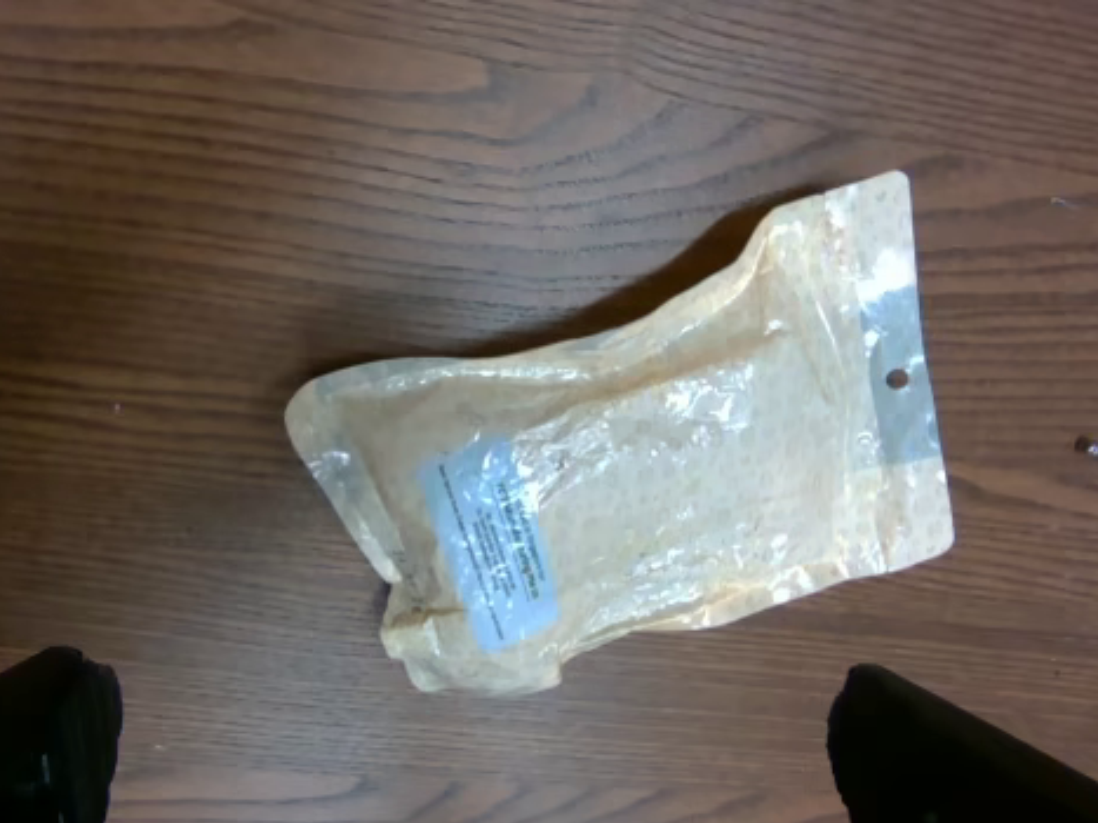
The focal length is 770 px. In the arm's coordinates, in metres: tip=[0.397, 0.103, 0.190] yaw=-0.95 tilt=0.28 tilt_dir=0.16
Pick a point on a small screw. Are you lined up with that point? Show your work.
Small screw: at (1087, 445)
Where the gripper would land: (399, 423)
Gap right in the image ~ 0.297 m
Gap up in the image ~ -0.021 m
Image right, in the arm's axes = (cos(yaw), sin(yaw)) = (cos(-0.95), sin(-0.95)) = (0.582, -0.813)
Image up, in the arm's axes = (-sin(yaw), cos(yaw)) = (0.813, 0.582)
Move = gap right * image right + gap up * image up = 0.297 * (0.582, -0.813) + (-0.021) * (0.813, 0.582) = (0.156, -0.254) m
New position = tip + move = (0.397, 0.103) + (0.156, -0.254) = (0.553, -0.151) m
Length of the move = sqrt(0.156**2 + (-0.254)**2) = 0.298 m
Lined up (within 0.02 m)? 0.298 >= 0.02, so no
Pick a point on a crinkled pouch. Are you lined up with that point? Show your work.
Crinkled pouch: at (654, 473)
Where the gripper would land: (399, 423)
Gap right in the image ~ 0.089 m
Gap up in the image ~ -0.020 m
Image right, in the arm's axes = (cos(yaw), sin(yaw)) = (cos(-0.95), sin(-0.95)) = (0.582, -0.813)
Image up, in the arm's axes = (-sin(yaw), cos(yaw)) = (0.813, 0.582)
Move = gap right * image right + gap up * image up = 0.089 * (0.582, -0.813) + (-0.020) * (0.813, 0.582) = (0.036, -0.084) m
New position = tip + move = (0.397, 0.103) + (0.036, -0.084) = (0.433, 0.019) m
Length of the move = sqrt(0.036**2 + (-0.084)**2) = 0.091 m
Lined up (within 0.02 m)? 0.091 >= 0.02, so no
